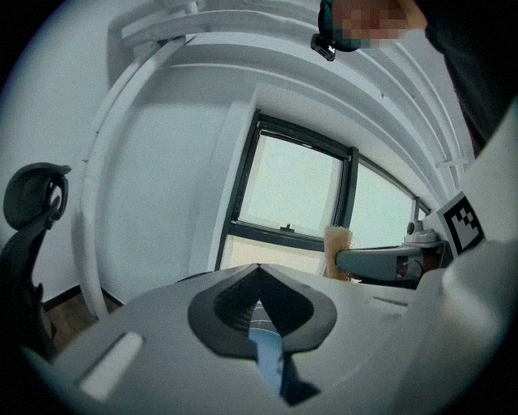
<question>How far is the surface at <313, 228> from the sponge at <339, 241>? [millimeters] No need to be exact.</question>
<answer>About 928 mm</answer>
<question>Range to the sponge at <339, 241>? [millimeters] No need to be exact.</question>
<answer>About 137 mm</answer>
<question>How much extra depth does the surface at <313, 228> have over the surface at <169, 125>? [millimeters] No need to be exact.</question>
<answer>About 457 mm</answer>
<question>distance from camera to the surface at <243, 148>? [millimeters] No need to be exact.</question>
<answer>About 801 mm</answer>
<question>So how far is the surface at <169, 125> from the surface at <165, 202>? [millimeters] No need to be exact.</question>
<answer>About 431 mm</answer>
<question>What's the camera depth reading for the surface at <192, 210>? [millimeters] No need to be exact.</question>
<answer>About 534 mm</answer>
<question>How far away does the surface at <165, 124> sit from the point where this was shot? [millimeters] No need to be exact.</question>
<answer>About 516 mm</answer>
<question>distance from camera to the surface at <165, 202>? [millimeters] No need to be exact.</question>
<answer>About 522 mm</answer>
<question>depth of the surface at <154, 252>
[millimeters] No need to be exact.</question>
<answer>About 514 mm</answer>
